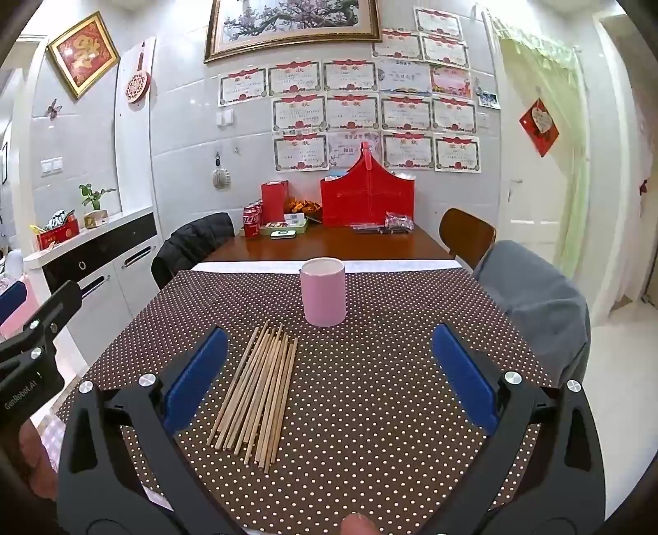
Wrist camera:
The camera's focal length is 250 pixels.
### Tell me how far into the scene the point at [481, 133] sits, measured from the camera. No need to be exact.
108 centimeters

### So how far away from us is the point at [154, 167] in this picture? No need to be exact.
123 centimeters

### Estimate how far from the lens the point at [177, 277] is. No need to be exact.
63 centimeters

### the point at [277, 181] further from lens than the point at [304, 314]
Write 1 for yes and 0 for no.
1

### Find the distance between the point at [307, 182] and the camera. No need to be exact.
124 centimeters

